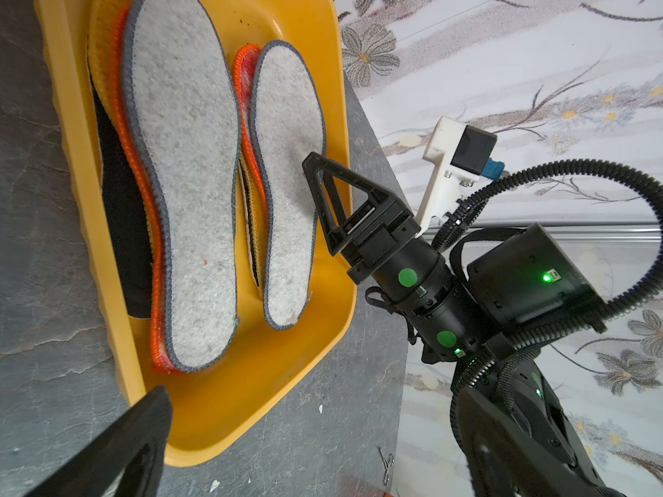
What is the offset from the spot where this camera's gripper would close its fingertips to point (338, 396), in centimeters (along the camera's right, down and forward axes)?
(1.5, 17.5, 35.7)

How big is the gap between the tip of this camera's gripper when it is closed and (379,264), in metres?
0.12

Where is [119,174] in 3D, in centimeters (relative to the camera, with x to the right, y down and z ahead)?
(-13.7, -4.5, 17.1)

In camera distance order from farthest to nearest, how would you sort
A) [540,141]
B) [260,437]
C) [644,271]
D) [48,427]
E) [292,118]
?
[644,271], [540,141], [260,437], [292,118], [48,427]

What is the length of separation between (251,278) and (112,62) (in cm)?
18.6

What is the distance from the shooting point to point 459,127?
0.679 feet

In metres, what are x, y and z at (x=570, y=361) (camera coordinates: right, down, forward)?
(0.572, 0.254, 0.703)

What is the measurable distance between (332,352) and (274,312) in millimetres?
190

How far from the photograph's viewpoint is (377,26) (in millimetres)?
415

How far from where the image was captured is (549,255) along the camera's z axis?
0.18m

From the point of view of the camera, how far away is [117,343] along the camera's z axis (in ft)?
0.41

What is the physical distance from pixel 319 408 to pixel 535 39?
58.9 cm

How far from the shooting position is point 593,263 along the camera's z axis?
75.1 cm

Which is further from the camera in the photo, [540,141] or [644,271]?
[644,271]

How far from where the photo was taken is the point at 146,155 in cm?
16.3

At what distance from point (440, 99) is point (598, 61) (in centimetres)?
21.5

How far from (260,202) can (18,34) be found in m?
0.17

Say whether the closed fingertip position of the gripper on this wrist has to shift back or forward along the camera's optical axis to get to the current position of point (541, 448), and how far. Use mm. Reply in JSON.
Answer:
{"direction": "back", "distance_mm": 25}

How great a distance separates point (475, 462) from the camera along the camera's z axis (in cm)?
8.6

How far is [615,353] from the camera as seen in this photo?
0.67 meters

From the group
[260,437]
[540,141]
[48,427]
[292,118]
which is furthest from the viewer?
[540,141]

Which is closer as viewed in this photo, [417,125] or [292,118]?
[292,118]

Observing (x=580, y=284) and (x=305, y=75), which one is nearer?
(x=580, y=284)

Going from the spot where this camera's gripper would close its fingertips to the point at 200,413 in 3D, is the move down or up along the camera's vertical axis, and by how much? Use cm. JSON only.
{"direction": "down", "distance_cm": 6.2}

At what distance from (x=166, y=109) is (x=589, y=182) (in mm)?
833

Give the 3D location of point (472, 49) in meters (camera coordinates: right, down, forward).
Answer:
(0.214, -0.287, 0.435)

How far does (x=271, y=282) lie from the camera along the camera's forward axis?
0.26 m
